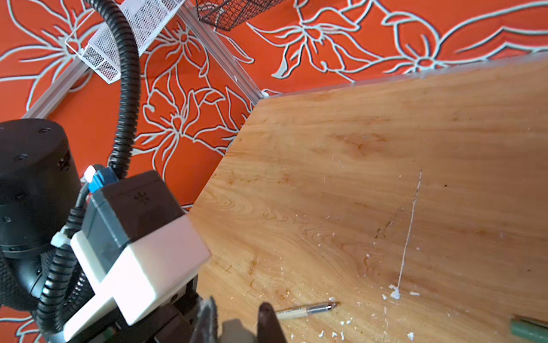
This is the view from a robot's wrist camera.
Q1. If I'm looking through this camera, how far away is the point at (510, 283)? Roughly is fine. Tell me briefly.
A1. 33 centimetres or so.

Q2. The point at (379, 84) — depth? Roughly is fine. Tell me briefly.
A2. Depth: 62 centimetres.

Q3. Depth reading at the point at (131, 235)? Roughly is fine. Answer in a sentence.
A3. It's 10 centimetres away.

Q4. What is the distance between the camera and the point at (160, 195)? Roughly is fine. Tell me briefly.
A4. Approximately 11 centimetres.

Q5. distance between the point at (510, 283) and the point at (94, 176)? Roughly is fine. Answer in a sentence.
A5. That's roughly 39 centimetres.

